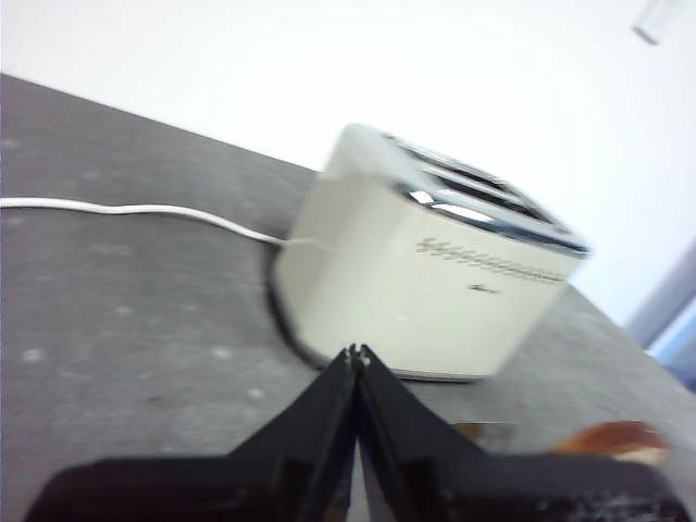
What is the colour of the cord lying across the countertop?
The cord is white.
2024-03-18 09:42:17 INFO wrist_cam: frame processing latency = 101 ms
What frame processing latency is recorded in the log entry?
The recorded frame processing latency is 101 ms.
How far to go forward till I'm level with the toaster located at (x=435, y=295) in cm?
~24.1 cm.
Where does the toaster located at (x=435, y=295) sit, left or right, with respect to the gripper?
Right.
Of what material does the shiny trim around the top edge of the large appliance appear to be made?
Polished, chrome-like metal
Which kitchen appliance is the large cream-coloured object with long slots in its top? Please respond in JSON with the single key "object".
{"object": "toaster"}
